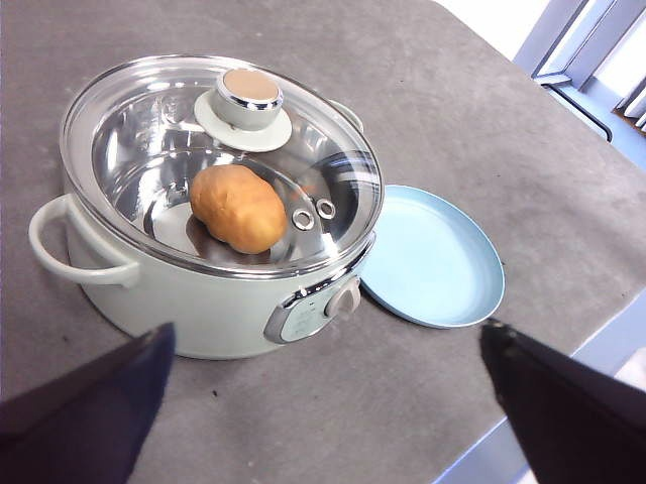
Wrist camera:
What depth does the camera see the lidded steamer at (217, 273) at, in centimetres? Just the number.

28.4

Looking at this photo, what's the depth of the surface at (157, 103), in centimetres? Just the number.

38.7

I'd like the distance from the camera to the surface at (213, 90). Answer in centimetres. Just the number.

32.5

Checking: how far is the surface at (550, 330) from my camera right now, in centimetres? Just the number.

52.9

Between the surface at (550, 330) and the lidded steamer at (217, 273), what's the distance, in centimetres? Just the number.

41.4

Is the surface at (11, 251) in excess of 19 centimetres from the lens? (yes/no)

Yes.

